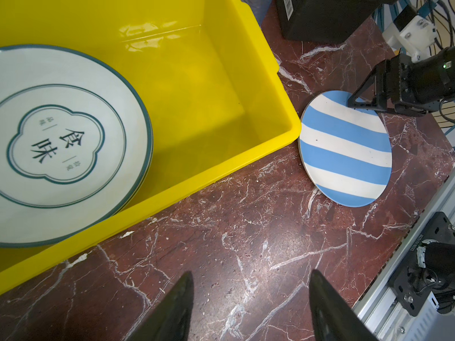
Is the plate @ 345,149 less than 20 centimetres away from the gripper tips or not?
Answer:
no
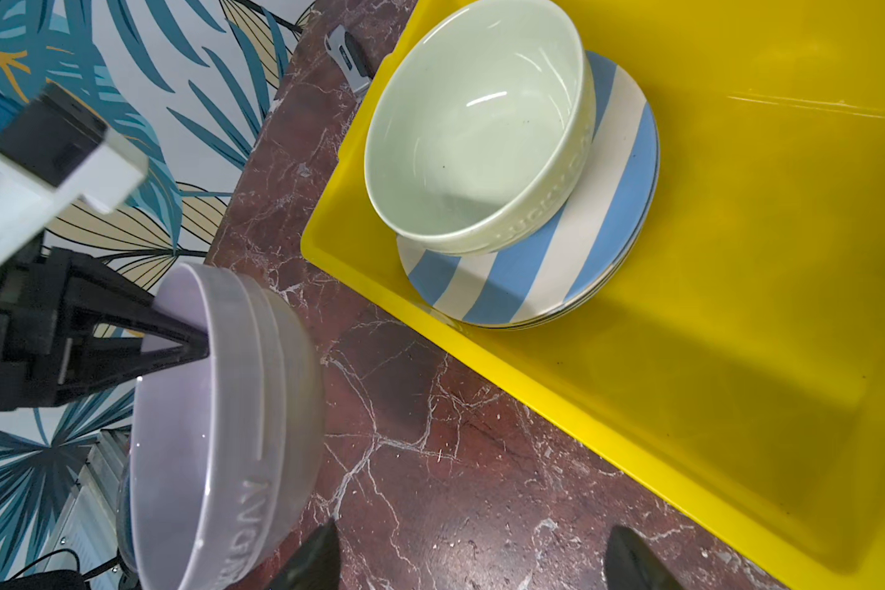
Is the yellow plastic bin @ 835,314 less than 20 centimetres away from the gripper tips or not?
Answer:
no
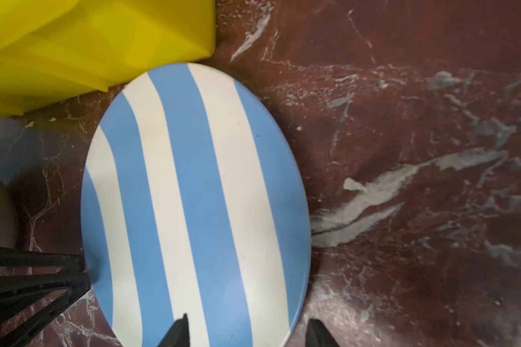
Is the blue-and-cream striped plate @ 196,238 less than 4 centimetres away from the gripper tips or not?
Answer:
no
